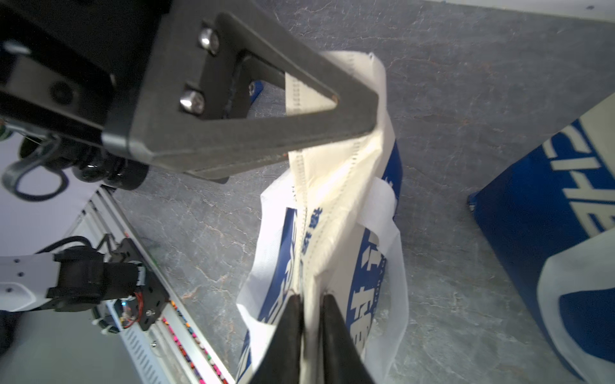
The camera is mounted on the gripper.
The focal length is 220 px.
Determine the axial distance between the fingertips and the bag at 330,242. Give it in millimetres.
7 millimetres from the fingertips.
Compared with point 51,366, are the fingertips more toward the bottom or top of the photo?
The fingertips are closer to the top edge than point 51,366.
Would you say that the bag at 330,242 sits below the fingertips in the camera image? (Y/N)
N.
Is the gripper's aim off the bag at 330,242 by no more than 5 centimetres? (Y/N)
Y
